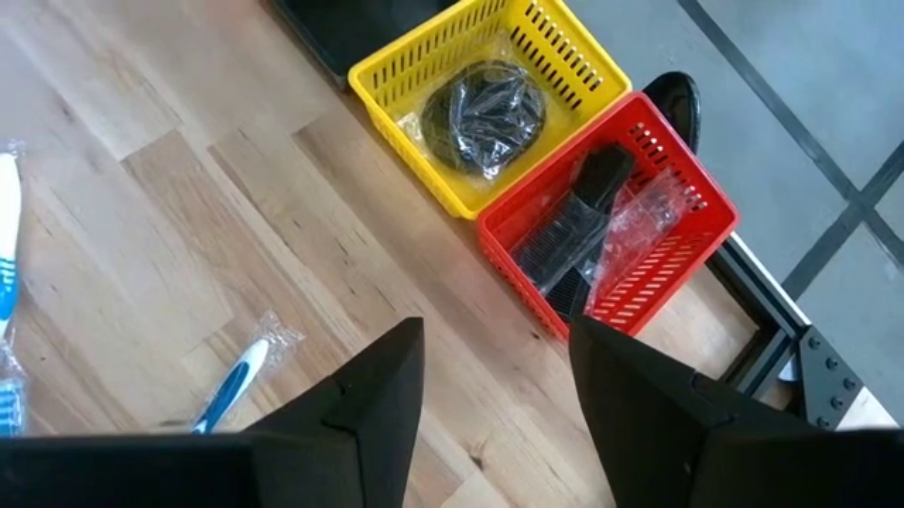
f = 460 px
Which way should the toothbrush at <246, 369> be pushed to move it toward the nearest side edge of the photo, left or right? left
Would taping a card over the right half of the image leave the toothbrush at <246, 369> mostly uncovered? yes
